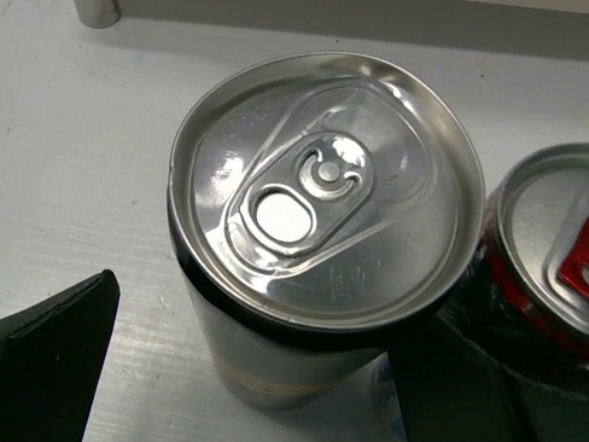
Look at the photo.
[INFO] distance from the black can at 325,198 to the red-tab can at 587,251: 61 millimeters.
[INFO] distance camera to the black can at 325,198: 78 millimeters.
[INFO] the red-tab can at 587,251 distance from viewpoint: 100 millimeters.
[INFO] nearer to lens (the surface at 268,41 / the surface at 435,324): The surface at 435,324.
[INFO] Euclidean distance the surface at 283,116 to the surface at 473,97: 241 millimeters.
[INFO] depth reading for the surface at 473,97: 291 millimeters.
[INFO] how much farther the surface at 454,81 is than the surface at 51,167: 65 millimeters.
